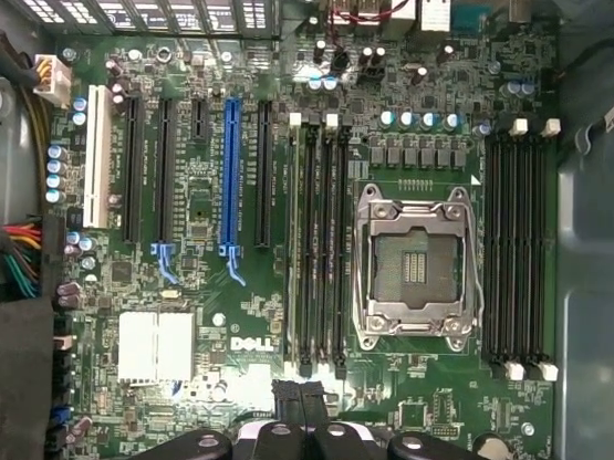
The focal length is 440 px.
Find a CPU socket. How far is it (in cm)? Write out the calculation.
Position in the image: (417, 288)
Opposite edges: (415, 335), (419, 201)
Size in pixels = √((419 - 415)² + (335 - 201)²) = 134 px
Physical size ≈ 8.3 cm
Distance = focal length × physical size / size in pixels = 440 × 8.3 / 134 = 27.3 cm
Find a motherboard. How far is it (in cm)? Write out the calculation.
Position in the image: (294, 208)
Opposite edges: (68, 241), (553, 246)
Size in pixels = √((553 - 68)² + (246 - 241)²) = 485 px
Physical size ≈ 30.4 cm
Distance = focal length × physical size / size in pixels = 440 × 30.4 / 485 = 27.6 cm
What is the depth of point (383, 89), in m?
0.277
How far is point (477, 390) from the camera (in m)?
0.272
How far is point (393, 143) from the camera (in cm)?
27.5
